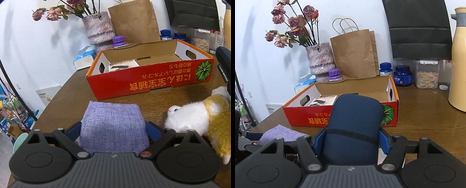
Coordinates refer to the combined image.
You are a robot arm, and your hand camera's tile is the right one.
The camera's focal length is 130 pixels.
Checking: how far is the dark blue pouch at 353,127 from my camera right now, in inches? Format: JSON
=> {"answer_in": 4.7}
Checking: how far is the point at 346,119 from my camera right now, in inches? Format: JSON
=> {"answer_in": 4.9}
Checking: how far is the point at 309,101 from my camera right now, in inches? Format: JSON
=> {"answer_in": 18.4}
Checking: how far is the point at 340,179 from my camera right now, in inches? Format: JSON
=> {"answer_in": 1.8}
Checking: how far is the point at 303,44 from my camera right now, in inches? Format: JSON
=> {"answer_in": 22.5}
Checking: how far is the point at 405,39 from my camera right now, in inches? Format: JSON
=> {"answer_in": 16.0}
